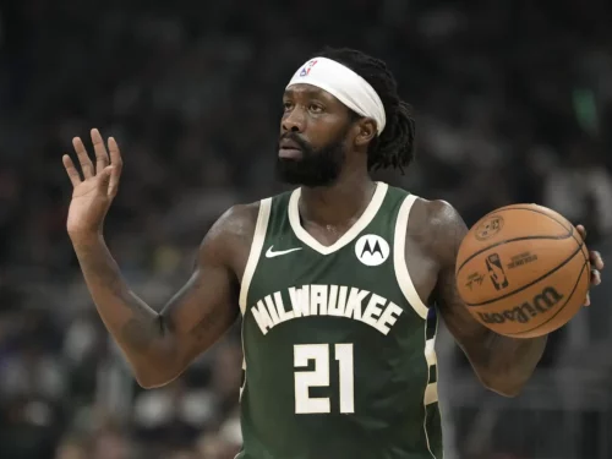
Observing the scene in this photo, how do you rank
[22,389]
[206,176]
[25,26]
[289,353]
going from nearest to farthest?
1. [289,353]
2. [22,389]
3. [206,176]
4. [25,26]

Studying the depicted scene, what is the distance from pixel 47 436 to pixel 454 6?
1651 centimetres

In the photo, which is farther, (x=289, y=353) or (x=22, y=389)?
(x=22, y=389)

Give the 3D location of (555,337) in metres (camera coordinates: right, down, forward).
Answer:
(1.86, 0.81, 21.46)

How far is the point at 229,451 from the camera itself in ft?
61.5

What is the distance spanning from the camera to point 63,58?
3501 centimetres

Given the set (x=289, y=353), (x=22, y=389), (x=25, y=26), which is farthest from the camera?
(x=25, y=26)

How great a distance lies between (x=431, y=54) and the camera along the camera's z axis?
113ft

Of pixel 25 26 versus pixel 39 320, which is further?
pixel 25 26

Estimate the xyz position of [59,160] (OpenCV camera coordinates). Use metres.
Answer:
(-2.54, -0.70, 29.56)

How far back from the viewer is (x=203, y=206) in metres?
27.8

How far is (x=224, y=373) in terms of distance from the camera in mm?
20633

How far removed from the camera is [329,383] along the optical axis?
9.05m

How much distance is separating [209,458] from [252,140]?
12.0 meters

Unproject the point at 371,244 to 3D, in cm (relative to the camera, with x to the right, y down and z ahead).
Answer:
(21, 5, 937)

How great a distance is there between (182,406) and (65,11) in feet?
52.8

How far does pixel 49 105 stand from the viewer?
33.0 meters

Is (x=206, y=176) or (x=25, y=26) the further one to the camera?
(x=25, y=26)

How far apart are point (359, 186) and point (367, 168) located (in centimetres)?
22

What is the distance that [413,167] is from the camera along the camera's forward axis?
87.5 feet

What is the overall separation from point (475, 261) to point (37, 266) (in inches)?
692

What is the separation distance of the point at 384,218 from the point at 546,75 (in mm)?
23904

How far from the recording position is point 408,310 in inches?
361
